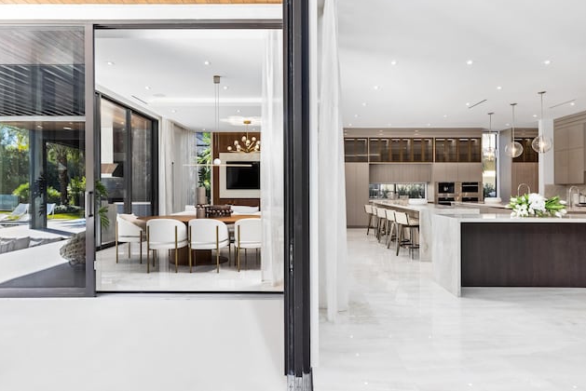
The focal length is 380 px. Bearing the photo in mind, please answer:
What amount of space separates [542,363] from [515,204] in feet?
7.24

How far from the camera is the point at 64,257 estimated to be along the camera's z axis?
3.86 metres

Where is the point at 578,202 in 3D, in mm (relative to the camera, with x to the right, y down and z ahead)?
(6558, 160, 8640)

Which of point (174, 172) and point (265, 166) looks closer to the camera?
point (265, 166)

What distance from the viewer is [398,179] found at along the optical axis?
10.7 meters

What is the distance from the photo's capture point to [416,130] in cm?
1050

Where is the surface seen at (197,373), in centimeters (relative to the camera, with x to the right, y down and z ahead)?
(-55, 104, 220)

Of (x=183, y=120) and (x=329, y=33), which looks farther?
(x=183, y=120)

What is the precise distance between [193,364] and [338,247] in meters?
1.53

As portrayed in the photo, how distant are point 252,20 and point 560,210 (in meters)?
3.73

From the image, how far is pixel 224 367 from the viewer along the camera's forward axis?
7.48 feet

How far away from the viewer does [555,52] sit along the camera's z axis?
15.9 ft

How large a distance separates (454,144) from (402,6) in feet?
25.2

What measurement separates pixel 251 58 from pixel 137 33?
1540 millimetres

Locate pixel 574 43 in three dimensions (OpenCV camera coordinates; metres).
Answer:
(3.41, -1.84, 4.54)

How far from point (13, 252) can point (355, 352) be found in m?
3.57

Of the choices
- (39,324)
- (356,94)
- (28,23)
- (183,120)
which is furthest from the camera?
(183,120)

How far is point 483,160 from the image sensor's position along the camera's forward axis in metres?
10.6

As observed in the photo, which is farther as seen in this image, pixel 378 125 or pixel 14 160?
pixel 378 125

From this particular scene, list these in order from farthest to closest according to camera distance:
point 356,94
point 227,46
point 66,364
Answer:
point 356,94 > point 227,46 > point 66,364

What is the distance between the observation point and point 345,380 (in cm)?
213

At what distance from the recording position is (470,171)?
10.4 metres

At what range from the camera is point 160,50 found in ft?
15.8
